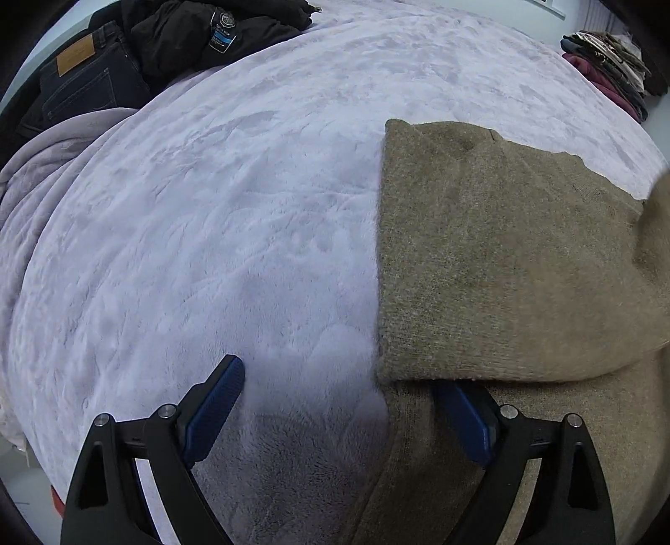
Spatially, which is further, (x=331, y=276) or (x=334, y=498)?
(x=331, y=276)

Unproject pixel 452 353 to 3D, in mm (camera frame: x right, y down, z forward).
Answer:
(44, 26, 90)

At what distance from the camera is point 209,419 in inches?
2.90

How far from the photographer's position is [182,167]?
176 millimetres

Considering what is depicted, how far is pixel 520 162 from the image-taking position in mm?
133

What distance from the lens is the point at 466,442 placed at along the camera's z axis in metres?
0.068

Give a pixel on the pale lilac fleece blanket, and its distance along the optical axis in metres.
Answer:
[218,218], 0.146 metres

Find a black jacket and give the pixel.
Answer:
(201, 33)

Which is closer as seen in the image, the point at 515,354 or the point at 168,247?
the point at 515,354

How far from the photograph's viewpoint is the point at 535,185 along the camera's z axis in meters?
0.124

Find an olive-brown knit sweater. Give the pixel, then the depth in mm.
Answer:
[502,260], 106 mm

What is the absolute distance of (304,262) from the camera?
128 mm

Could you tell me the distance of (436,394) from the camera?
0.095 metres

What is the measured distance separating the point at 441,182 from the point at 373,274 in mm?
68

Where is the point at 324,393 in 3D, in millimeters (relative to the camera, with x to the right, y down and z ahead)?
(-5, 44, 101)

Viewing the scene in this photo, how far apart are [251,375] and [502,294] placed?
0.388ft

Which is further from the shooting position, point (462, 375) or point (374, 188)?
point (374, 188)

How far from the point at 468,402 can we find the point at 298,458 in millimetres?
71

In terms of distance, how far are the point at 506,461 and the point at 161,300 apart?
174 mm

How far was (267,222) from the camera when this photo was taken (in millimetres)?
140
